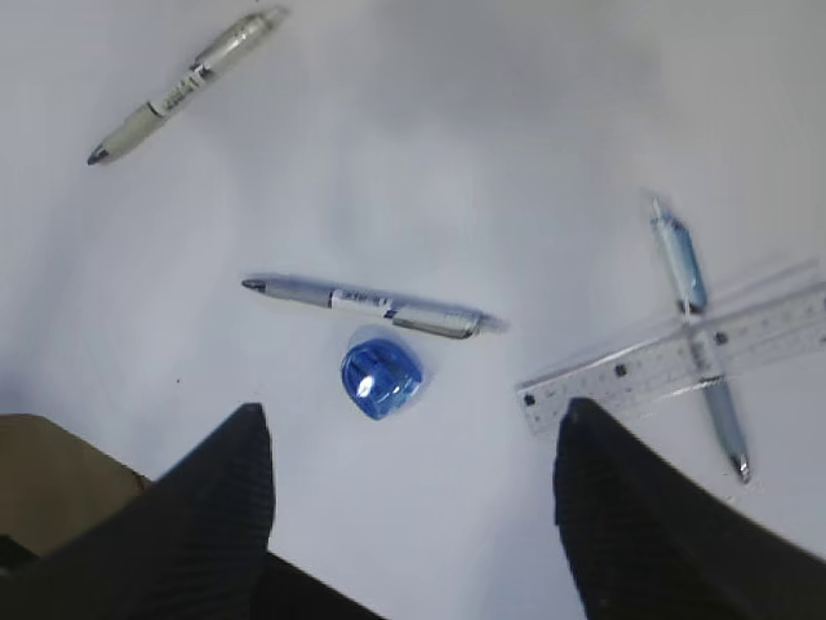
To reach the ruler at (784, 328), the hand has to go right.
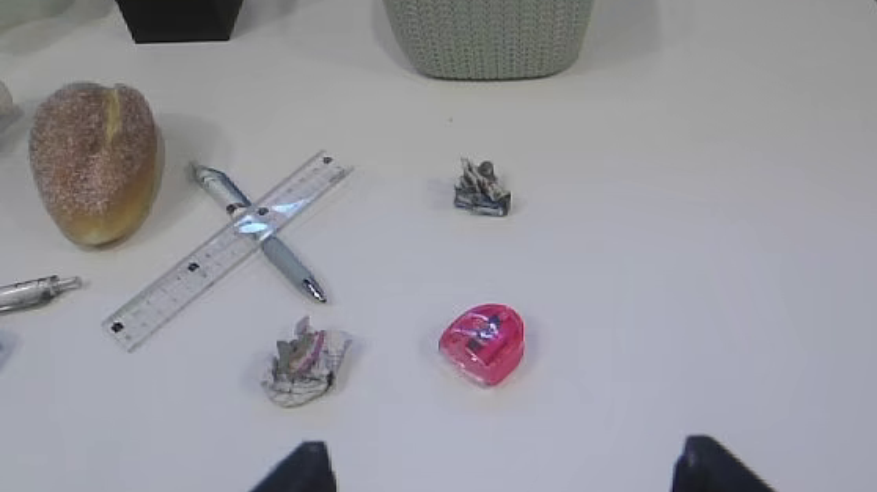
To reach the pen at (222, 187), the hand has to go left.
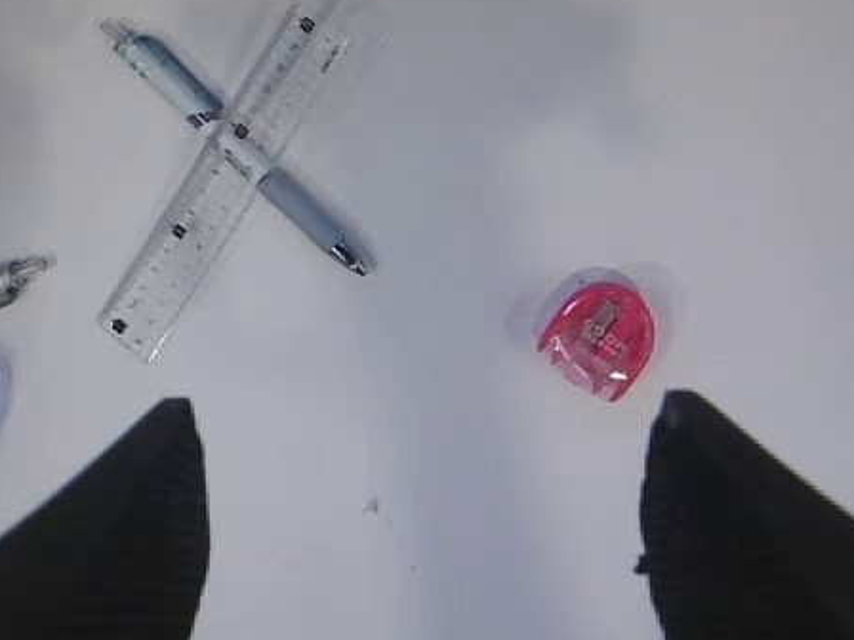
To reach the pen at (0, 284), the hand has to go left.
